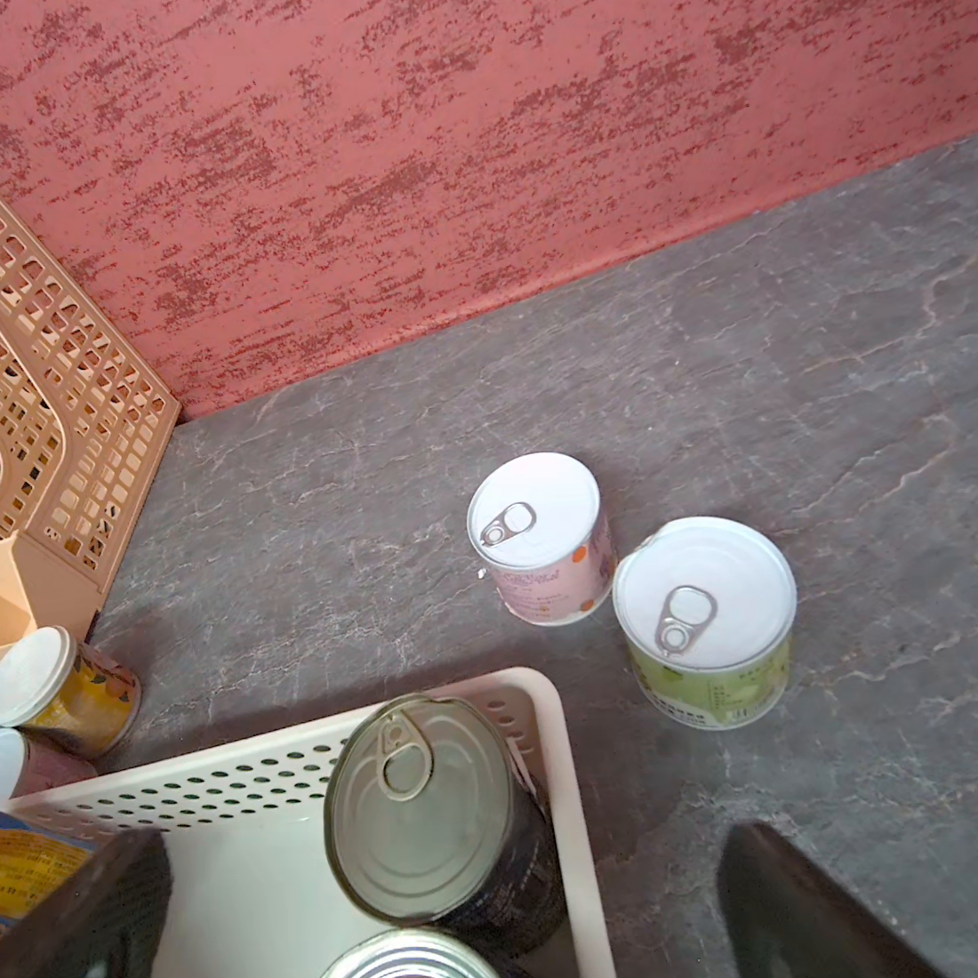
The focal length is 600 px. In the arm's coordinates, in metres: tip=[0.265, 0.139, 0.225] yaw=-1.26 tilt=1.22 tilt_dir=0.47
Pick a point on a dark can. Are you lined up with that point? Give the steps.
Dark can: pixel (441, 842)
Where the gripper would land, going straight down: (608, 976)
Offset right in the image: about -0.046 m
Offset up in the image: about 0.035 m
Image right, in the arm's axes = (cos(yaw), sin(yaw)) = (cos(-1.26), sin(-1.26)) = (0.306, -0.952)
Image up, in the arm's axes = (-sin(yaw), cos(yaw)) = (0.952, 0.306)
Move = offset right * image right + offset up * image up = -0.046 * (0.306, -0.952) + 0.035 * (0.952, 0.306) = (0.019, 0.055) m
Goal = tip + move = (0.265, 0.139) + (0.019, 0.055) = (0.284, 0.194) m
Length of the move = sqrt(0.019^2 + 0.055^2) = 0.058 m
Lined up (within 0.02 m)? 0.058 >= 0.02, so no
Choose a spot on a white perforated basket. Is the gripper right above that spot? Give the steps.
White perforated basket: pixel (263, 920)
Where the gripper would land, going straight down: (608, 976)
Offset right in the image: about -0.192 m
Offset up in the image: about 0.039 m
Image right, in the arm's axes = (cos(yaw), sin(yaw)) = (cos(-1.26), sin(-1.26)) = (0.306, -0.952)
Image up, in the arm's axes = (-sin(yaw), cos(yaw)) = (0.952, 0.306)
Move = offset right * image right + offset up * image up = -0.192 * (0.306, -0.952) + 0.039 * (0.952, 0.306) = (-0.022, 0.195) m
Goal = tip + move = (0.265, 0.139) + (-0.022, 0.195) = (0.243, 0.334) m
Length of the move = sqrt((-0.022)^2 + 0.195^2) = 0.196 m
Lined up (within 0.02 m)? 0.196 >= 0.02, so no
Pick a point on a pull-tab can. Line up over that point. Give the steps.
Pull-tab can: pixel (536, 517)
Where the gripper would land, going straight down: (608, 976)
Offset right in the image: about -0.008 m
Offset up in the image: about 0.199 m
Image right, in the arm's axes = (cos(yaw), sin(yaw)) = (cos(-1.26), sin(-1.26)) = (0.306, -0.952)
Image up, in the arm's axes = (-sin(yaw), cos(yaw)) = (0.952, 0.306)
Move = offset right * image right + offset up * image up = -0.008 * (0.306, -0.952) + 0.199 * (0.952, 0.306) = (0.187, 0.069) m
Goal = tip + move = (0.265, 0.139) + (0.187, 0.069) = (0.452, 0.208) m
Length of the move = sqrt(0.187^2 + 0.069^2) = 0.199 m
Already lined up (within 0.02 m)? 0.199 >= 0.02, so no
